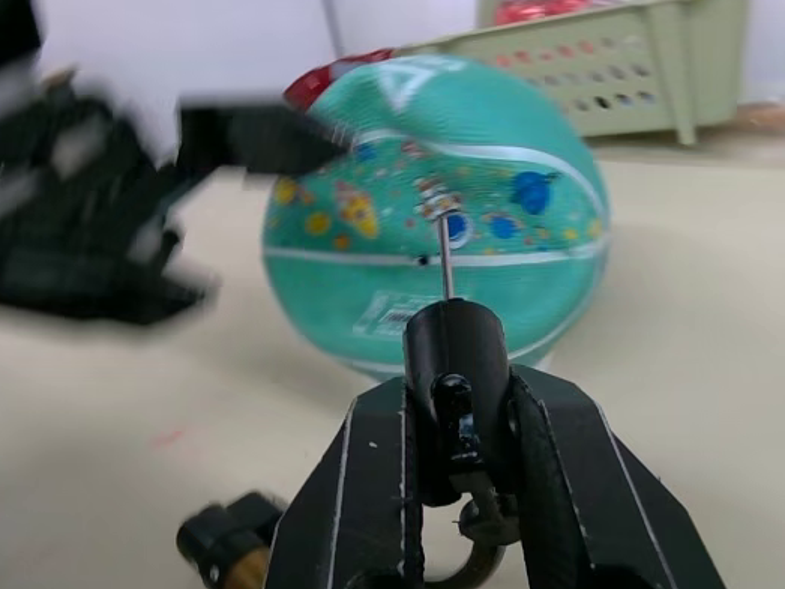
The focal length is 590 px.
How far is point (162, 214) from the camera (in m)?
0.205
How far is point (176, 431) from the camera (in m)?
0.354
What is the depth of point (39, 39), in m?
0.175
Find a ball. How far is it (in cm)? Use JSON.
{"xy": [463, 144], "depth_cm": 24.6}
